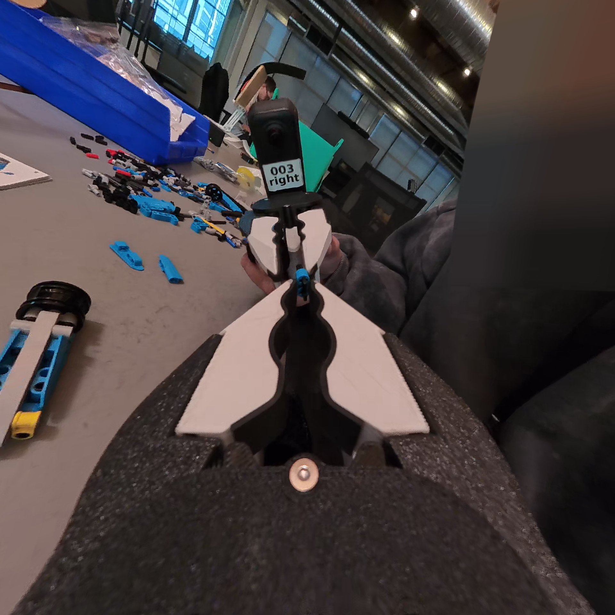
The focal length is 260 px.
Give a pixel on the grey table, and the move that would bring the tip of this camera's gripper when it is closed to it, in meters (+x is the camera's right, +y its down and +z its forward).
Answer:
[133,332], offset (-0.135, 0.034, 0.047)

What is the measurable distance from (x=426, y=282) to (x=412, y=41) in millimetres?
5713

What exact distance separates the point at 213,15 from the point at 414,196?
620.0 centimetres

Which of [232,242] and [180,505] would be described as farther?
[232,242]

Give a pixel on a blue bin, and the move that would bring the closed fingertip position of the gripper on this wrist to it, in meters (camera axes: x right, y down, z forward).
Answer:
(100, 83), offset (-0.330, -0.342, 0.258)

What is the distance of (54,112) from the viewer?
41.6cm

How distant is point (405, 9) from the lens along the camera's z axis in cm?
384.8

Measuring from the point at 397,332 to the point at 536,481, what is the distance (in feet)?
0.714

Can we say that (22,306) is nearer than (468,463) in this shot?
No

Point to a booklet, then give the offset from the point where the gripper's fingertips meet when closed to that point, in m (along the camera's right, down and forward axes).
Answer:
(20, 169), offset (-0.293, -0.126, 0.110)

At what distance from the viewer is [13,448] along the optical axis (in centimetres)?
12.0

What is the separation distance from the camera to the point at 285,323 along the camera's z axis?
0.102m

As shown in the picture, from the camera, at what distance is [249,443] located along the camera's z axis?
0.068m

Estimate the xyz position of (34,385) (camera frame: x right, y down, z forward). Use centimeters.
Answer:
(-13.7, 3.9, 13.0)

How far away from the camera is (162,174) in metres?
0.465

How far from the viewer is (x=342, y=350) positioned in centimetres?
8.7

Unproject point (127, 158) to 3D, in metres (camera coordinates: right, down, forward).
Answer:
(-0.303, -0.250, 0.433)

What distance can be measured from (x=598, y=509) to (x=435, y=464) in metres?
0.203

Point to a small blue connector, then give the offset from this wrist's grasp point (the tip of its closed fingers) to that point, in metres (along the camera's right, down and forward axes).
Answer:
[302, 276], offset (-0.003, -0.003, -0.009)

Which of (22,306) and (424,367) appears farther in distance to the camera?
(22,306)

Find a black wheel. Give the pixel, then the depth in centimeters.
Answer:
(59,298), 15.6 centimeters

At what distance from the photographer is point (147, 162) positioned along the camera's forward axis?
1.525 ft
